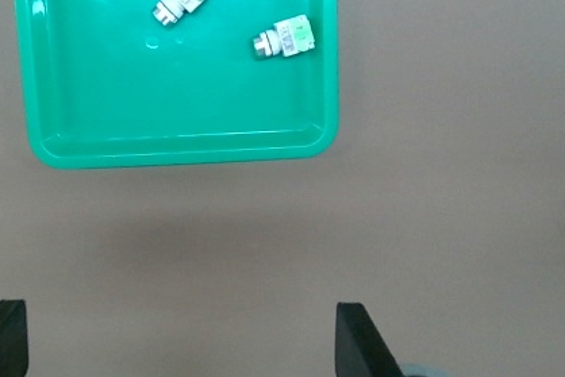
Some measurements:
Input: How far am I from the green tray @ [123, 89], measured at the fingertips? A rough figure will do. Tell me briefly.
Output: Roughly 438 mm.
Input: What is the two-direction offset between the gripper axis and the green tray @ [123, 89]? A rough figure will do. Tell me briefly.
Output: It's 93 mm left and 54 mm up.
